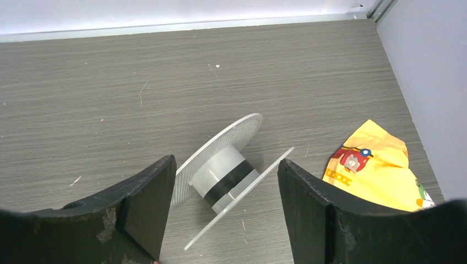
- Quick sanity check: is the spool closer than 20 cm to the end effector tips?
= Yes
